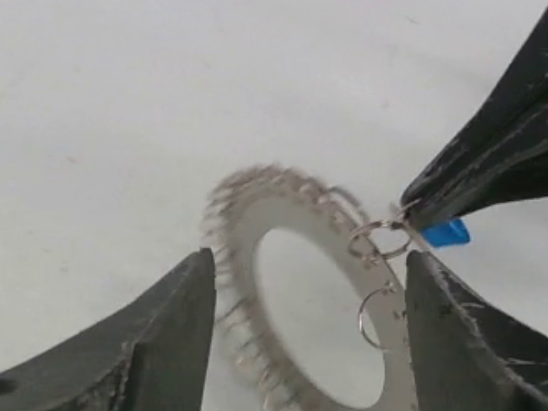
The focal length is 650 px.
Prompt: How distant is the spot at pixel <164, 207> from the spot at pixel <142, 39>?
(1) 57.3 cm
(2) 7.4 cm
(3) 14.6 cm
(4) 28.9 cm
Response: (3)

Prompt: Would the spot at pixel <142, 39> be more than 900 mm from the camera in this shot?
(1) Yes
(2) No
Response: (2)

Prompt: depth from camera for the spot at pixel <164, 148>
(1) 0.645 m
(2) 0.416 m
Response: (2)

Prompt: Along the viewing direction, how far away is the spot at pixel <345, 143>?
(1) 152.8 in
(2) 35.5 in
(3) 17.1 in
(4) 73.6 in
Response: (3)

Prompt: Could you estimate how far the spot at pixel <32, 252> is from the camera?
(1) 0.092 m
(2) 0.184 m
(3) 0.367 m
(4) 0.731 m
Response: (3)

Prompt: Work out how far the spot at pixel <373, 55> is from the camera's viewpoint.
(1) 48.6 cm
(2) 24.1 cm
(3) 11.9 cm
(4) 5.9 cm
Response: (1)

